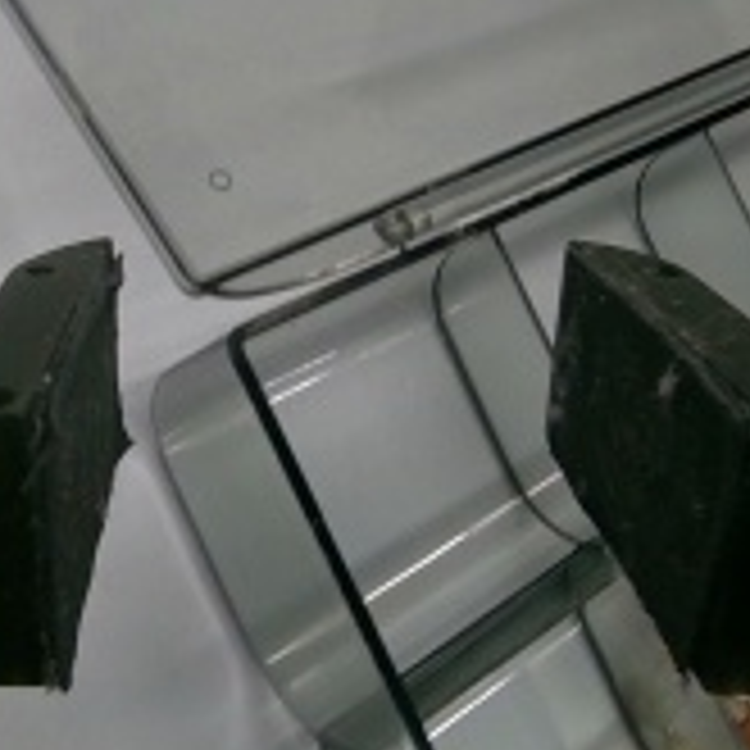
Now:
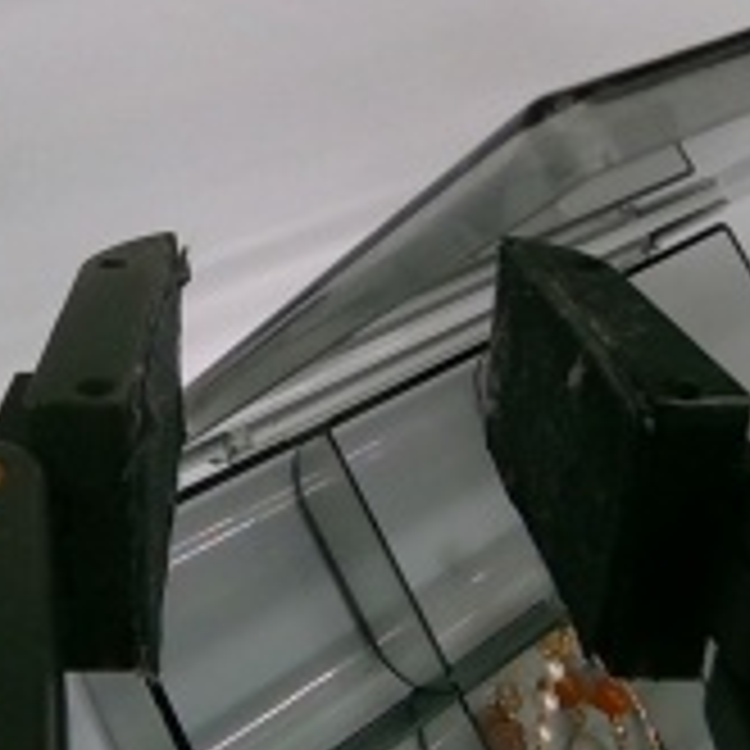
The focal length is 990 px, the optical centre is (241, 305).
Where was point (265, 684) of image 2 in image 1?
[400, 534]
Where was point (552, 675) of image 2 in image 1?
hidden
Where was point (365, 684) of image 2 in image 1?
[517, 539]
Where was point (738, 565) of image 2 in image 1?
on the gripper
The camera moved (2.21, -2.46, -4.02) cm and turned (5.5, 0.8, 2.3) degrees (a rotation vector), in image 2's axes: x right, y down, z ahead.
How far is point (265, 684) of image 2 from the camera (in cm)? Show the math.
In image 1: (400, 534)
Lens distortion: small
With the camera's turn undone = (400, 534) rotated by (-5.5, -0.8, -2.3) degrees = (401, 630)
Disparity in x = 401 - 265 = 136 px
Pixels from centre = 401 - 241 = 160 px
Depth = (focal length * move right - pixels from centre * move ahead) / disparity = (990 * 2.21 - 160 * (-4.02)) / 136 = (2187.9 - (-643.2)) / 136 = 2831.1 / 136 = 20.8 cm
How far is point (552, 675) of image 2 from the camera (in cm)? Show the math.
In image 1: hidden, so can't triangulate
Estimated depth ≈ 22.7 cm
